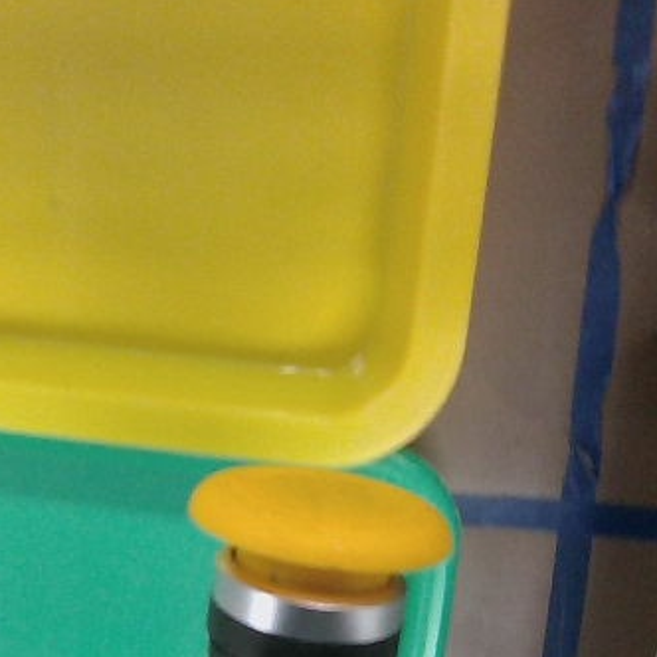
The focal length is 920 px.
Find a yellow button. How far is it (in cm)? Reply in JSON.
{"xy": [315, 519], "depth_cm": 14.5}
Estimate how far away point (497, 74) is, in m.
0.23
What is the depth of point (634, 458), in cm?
26.7
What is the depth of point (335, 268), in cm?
26.9
